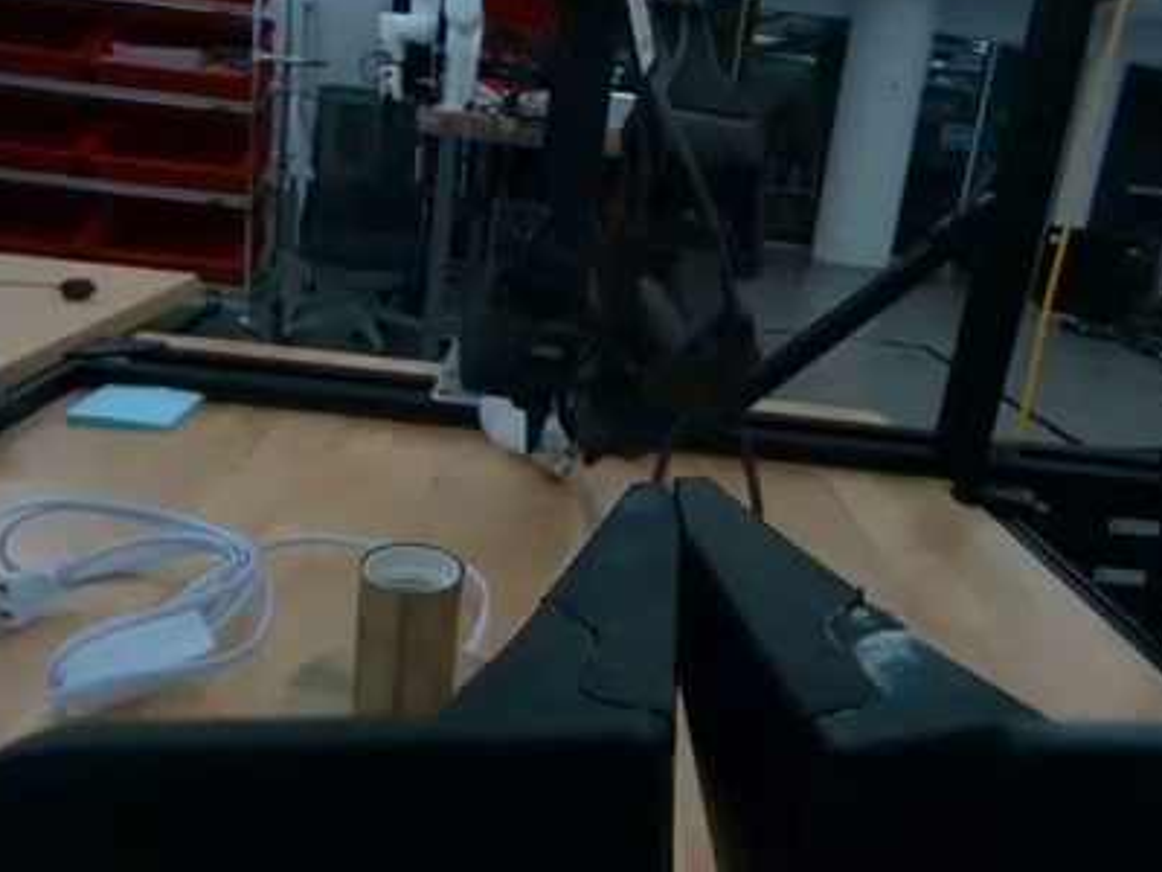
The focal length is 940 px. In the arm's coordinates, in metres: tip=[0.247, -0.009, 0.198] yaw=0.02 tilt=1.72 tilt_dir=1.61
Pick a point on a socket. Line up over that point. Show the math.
Socket: pixel (411, 632)
Spot straight below the gripper: below the picture
Offset right in the picture ~ -0.059 m
Offset up in the picture ~ 0.241 m
Picture right, in the arm's axes = (cos(yaw), sin(yaw)) = (cos(0.02), sin(0.02)) = (1.000, 0.020)
Picture up, in the arm's axes = (-sin(yaw), cos(yaw)) = (-0.020, 1.000)
Move = offset right * picture right + offset up * picture up = -0.059 * (1.000, 0.020) + 0.241 * (-0.020, 1.000) = (-0.064, 0.240) m
New position = tip + move = (0.247, -0.009) + (-0.064, 0.240) = (0.183, 0.231) m
Length of the move = sqrt((-0.064)**2 + 0.240**2) = 0.248 m
Lined up before moving (within 0.02 m)? 0.248 >= 0.02, so no
